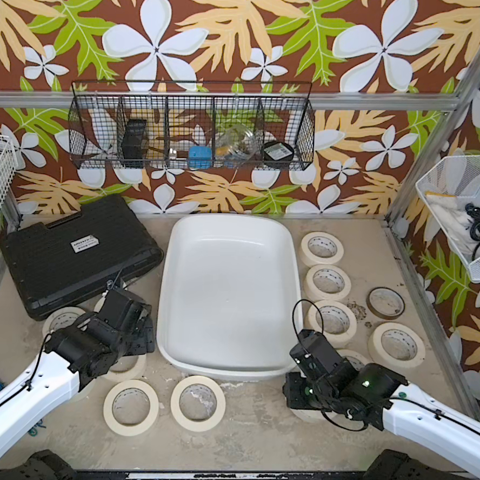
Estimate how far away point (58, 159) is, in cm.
111.2
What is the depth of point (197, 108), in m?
0.960
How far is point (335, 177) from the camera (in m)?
1.167
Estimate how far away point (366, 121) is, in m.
1.023
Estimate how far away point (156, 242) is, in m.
1.083
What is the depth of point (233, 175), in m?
1.165
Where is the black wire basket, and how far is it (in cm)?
(127, 125), 99.5 cm
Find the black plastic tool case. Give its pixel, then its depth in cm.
(104, 245), 106.8 cm
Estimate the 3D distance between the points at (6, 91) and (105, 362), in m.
0.716
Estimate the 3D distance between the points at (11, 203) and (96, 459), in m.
0.797
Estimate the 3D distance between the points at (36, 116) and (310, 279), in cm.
82.8
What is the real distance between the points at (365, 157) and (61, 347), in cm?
97.5
